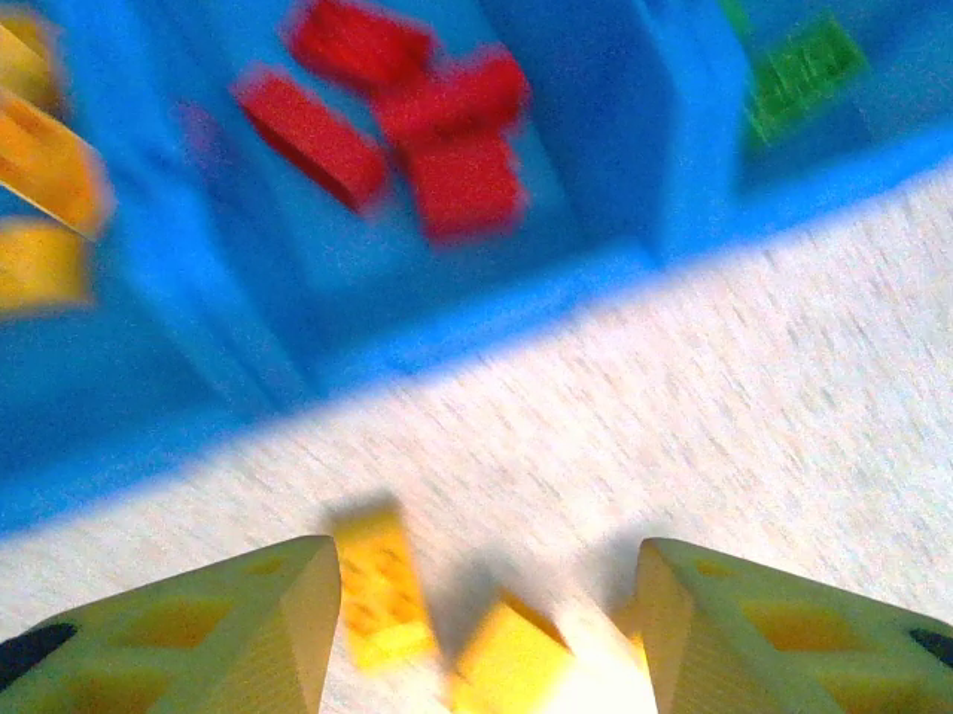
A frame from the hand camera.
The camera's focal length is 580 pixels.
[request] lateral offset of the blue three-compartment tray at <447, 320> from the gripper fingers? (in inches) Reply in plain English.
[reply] Maybe 0.5 inches left.
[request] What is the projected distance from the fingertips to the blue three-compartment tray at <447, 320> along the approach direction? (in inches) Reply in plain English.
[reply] Something like 4.6 inches.
